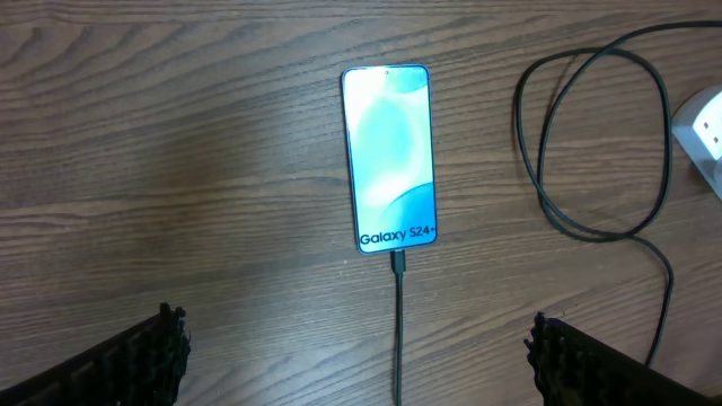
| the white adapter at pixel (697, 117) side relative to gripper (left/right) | right |
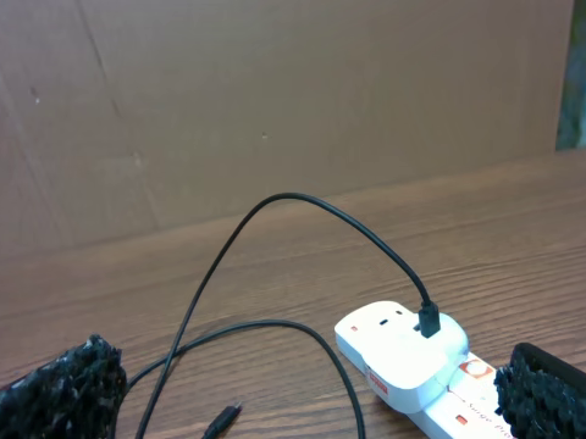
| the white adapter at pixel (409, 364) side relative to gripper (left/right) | right |
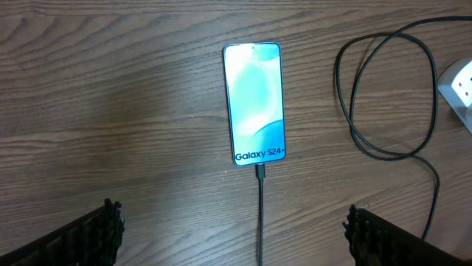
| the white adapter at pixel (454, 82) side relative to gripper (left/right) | right |
